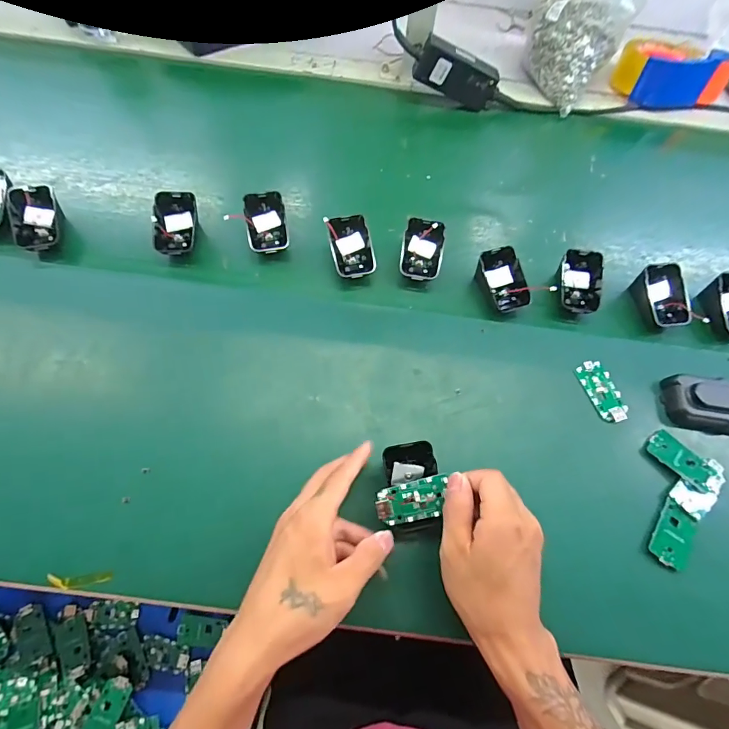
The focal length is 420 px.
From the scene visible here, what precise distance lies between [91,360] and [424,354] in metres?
0.33

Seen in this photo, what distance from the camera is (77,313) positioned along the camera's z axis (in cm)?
43.0

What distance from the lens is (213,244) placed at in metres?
0.49

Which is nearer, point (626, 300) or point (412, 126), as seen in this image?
point (626, 300)

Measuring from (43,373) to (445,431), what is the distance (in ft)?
1.26

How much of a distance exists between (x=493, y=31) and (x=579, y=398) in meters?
0.69

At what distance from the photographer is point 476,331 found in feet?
1.47

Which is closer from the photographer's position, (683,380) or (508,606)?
(508,606)

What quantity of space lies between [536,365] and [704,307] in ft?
0.76

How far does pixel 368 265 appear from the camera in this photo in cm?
47.2

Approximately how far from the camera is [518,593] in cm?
29.3

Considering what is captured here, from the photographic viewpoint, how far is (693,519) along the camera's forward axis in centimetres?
37.4

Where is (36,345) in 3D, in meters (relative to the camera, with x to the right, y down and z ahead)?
(-0.318, -0.018, 0.412)

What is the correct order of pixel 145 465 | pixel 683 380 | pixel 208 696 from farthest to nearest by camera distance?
pixel 683 380 → pixel 145 465 → pixel 208 696

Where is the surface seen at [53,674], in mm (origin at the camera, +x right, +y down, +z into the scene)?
(-356, 355, 486)

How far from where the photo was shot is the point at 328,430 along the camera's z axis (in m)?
0.40

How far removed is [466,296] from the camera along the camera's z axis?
0.48 metres

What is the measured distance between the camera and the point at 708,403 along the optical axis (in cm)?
40.7

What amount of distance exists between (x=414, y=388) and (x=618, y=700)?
3.170ft

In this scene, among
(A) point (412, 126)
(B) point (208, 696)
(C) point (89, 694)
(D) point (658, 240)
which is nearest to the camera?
(B) point (208, 696)

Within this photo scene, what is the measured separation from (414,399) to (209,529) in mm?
220

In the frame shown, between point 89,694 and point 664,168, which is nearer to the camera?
point 89,694

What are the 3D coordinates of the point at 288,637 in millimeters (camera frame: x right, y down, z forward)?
(-46, 165, 257)
